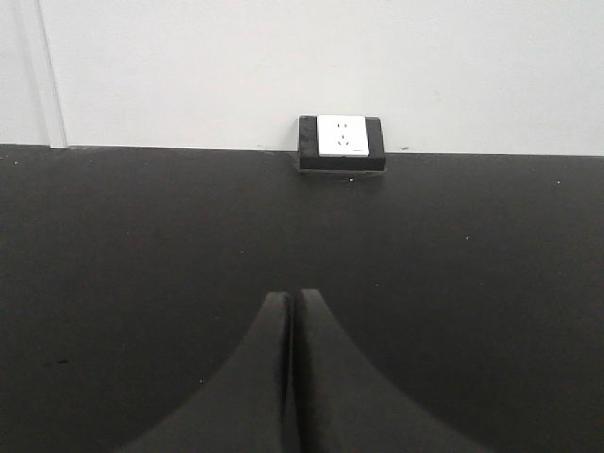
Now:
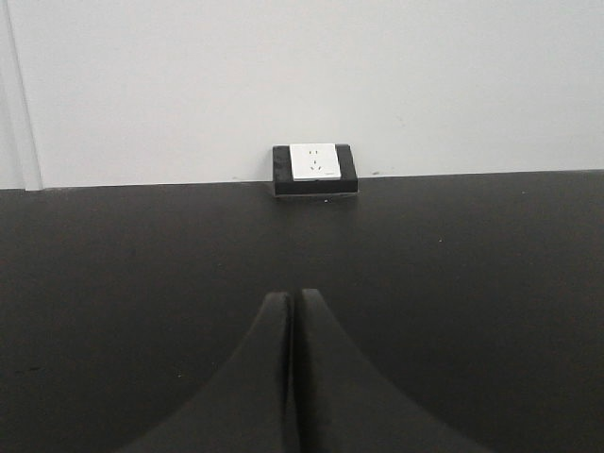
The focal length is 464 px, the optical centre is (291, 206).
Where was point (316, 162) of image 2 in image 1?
[344, 137]
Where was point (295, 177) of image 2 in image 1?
[321, 153]
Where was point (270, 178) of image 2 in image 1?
[295, 149]
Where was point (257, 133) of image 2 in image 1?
[284, 101]
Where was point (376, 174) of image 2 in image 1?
[405, 149]
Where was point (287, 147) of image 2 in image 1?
[315, 118]
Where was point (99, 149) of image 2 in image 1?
[123, 110]
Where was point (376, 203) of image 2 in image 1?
[402, 185]
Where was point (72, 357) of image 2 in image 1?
[98, 351]
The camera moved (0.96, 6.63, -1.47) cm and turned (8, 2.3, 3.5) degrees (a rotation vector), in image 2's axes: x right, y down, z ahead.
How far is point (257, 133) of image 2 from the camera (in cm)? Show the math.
Match in image 1: (284, 101)
Lens distortion: small
Corrected for the turn = (284, 101) rotated by (-8, -2.3, -3.5) degrees = (261, 168)
Parallax in y = 168 - 133 = 35 px
Pixels from centre = 168 - 206 = -38 px
Depth = (focal length * move down - pixels from centre * move ahead) / parallax = (464 * 6.63 - (-38) * (-1.47)) / 35 = (3076.32 - 55.86) / 35 = 3020.46 / 35 = 86.3 cm
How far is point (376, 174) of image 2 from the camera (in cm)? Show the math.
Match in image 1: (405, 149)
Lens distortion: small
Corrected for the turn = (405, 149) rotated by (-8, -2.3, -3.5) degrees = (383, 208)
Parallax in y = 208 - 174 = 34 px
Pixels from centre = 208 - 206 = 2 px
Depth = (focal length * move down - pixels from centre * move ahead) / parallax = (464 * 6.63 - 2 * (-1.47)) / 34 = (3076.32 - (-2.94)) / 34 = 3079.26 / 34 = 90.6 cm
